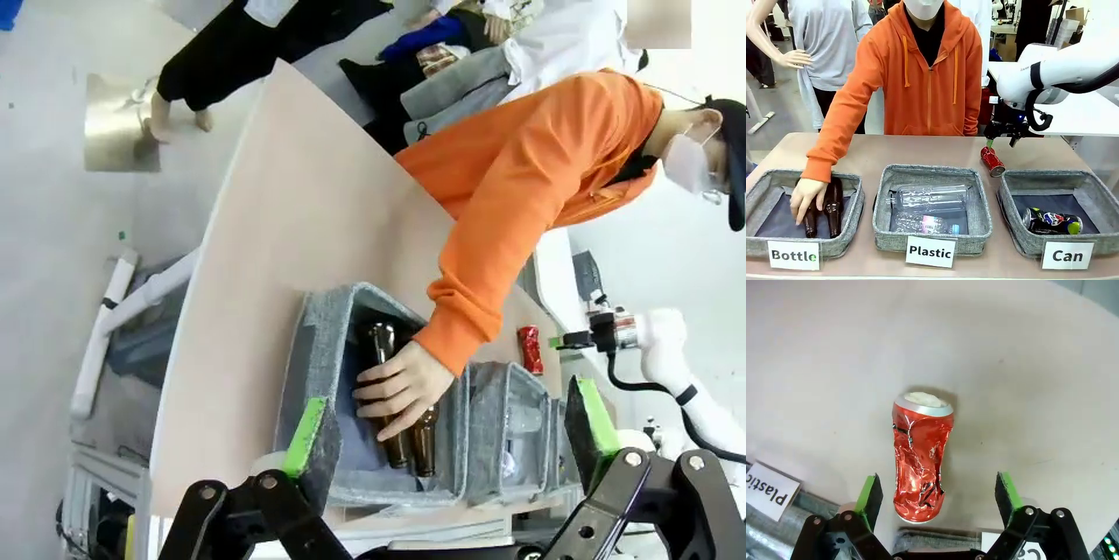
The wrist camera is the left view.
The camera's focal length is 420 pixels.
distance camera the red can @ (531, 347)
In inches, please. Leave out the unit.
39.5
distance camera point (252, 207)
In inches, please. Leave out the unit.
18.6
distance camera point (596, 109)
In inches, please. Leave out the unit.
21.7
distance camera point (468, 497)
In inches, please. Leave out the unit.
25.3
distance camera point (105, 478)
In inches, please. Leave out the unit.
22.6
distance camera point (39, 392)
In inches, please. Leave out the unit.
32.0
